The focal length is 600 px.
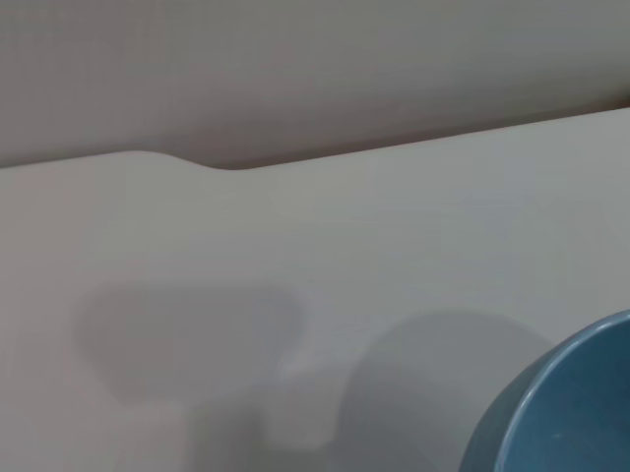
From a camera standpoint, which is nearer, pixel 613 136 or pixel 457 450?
pixel 457 450

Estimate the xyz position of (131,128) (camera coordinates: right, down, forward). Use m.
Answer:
(-0.107, -0.067, 0.364)

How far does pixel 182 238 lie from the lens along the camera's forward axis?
0.33 metres

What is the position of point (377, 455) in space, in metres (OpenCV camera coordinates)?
(0.032, 0.101, 0.280)

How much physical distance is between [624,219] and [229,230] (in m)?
0.24

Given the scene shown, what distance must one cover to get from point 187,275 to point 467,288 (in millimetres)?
153

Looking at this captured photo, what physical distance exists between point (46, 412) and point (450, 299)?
0.21 metres

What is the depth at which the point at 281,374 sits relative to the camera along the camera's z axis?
0.969 ft

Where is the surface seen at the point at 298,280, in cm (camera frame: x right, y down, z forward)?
(-0.5, 2.3, 32.5)

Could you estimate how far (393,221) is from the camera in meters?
0.35

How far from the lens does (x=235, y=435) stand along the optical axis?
0.28 metres

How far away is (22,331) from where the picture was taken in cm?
30.0

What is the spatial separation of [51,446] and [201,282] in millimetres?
103

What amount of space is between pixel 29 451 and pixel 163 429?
2.32 inches

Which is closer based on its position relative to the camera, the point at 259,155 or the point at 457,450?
the point at 457,450

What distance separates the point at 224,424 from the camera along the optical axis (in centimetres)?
27.9

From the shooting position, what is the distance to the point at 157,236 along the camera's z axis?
1.094ft

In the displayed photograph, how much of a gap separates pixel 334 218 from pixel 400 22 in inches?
4.67

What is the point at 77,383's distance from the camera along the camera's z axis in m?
0.29

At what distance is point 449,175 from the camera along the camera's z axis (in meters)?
0.38
